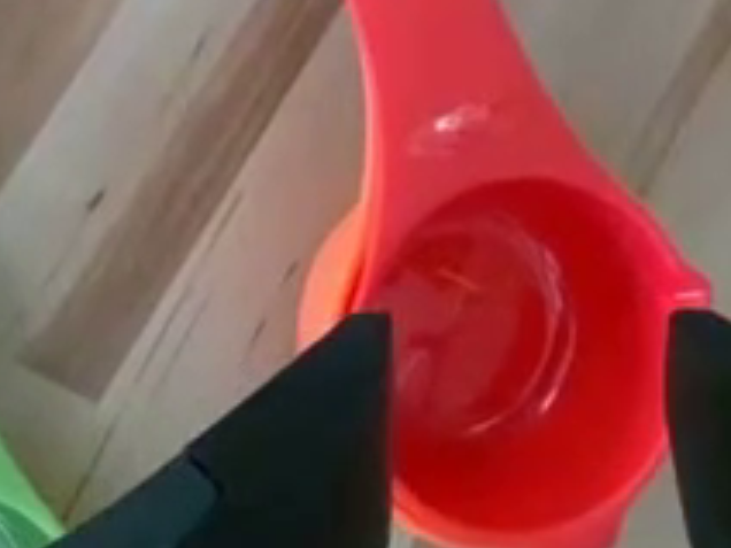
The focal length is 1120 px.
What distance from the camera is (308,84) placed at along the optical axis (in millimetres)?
275

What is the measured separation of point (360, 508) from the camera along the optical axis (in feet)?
0.28

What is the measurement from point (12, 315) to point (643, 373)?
145mm

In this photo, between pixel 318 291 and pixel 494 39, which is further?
pixel 318 291

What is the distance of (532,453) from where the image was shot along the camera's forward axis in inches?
10.40

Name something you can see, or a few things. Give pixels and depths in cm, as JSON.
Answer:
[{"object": "red cup", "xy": [487, 318], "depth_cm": 27.4}]

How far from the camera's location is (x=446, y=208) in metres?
0.24

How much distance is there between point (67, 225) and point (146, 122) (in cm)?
3.0

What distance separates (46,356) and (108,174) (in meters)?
0.04

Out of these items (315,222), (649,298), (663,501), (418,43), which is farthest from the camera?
(663,501)

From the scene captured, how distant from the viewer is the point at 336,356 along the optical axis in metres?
0.09

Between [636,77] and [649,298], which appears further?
[636,77]

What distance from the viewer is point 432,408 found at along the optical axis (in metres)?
0.27

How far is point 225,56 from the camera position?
0.27 m

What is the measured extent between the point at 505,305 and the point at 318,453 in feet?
0.66

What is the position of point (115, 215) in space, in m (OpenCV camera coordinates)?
(-0.058, -0.014, 0.267)

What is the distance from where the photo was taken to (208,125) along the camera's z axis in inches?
10.64

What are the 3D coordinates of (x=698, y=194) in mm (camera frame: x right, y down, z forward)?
(93, -22, 306)
